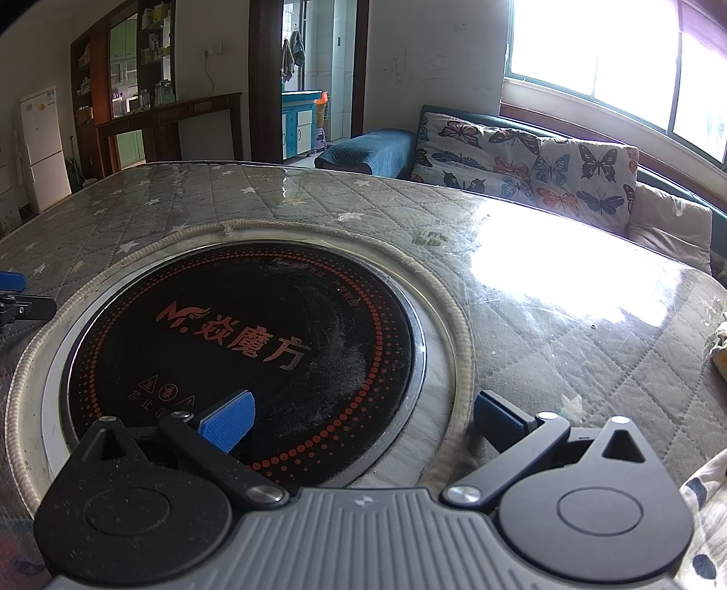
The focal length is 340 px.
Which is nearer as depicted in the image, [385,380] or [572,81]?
[385,380]

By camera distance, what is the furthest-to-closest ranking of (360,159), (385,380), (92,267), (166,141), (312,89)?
(312,89) > (166,141) > (360,159) > (92,267) > (385,380)

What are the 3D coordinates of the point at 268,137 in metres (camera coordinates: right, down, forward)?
(-0.719, -1.302, 2.127)

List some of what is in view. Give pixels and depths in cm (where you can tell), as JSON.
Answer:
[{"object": "black round cooktop", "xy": [255, 344], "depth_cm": 18.3}, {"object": "white fridge", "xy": [43, 145]}]

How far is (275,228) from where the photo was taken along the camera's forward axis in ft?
0.970

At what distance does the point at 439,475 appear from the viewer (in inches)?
4.96

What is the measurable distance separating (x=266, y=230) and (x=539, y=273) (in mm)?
248

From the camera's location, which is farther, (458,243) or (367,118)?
(367,118)

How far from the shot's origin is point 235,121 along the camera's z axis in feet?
6.495

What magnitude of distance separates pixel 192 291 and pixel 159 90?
2.608 metres

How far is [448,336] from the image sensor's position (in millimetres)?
197

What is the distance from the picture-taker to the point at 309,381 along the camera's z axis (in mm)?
165

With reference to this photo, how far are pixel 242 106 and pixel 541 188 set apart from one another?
2006 mm

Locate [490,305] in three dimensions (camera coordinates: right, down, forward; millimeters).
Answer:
(85, -7, 221)

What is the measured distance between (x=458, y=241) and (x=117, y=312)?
292mm

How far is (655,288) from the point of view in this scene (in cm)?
26.4

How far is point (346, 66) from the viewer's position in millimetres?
3325

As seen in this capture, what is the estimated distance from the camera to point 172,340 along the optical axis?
180 mm
